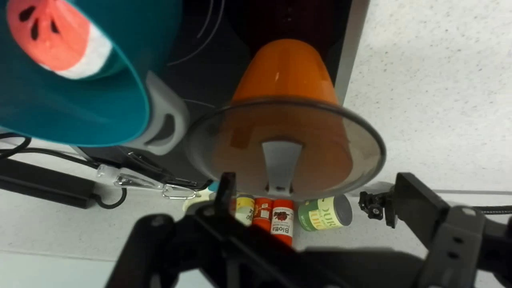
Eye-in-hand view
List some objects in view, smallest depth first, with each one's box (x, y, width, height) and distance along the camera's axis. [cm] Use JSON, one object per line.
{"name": "watermelon slice toy", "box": [6, 0, 119, 80], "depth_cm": 14.3}
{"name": "glass pot lid", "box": [184, 96, 202, 104], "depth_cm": 14.4}
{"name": "teal pot", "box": [0, 0, 189, 154], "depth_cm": 17.3}
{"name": "black cooktop", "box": [78, 0, 291, 188], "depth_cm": 23.3}
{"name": "green can", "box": [298, 195, 54, 36], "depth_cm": 38.1}
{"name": "black power adapter", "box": [0, 159, 98, 50], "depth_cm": 41.0}
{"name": "red bottle", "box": [270, 199, 24, 47], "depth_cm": 42.4}
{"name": "red bottle", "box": [252, 198, 21, 34], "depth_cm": 43.0}

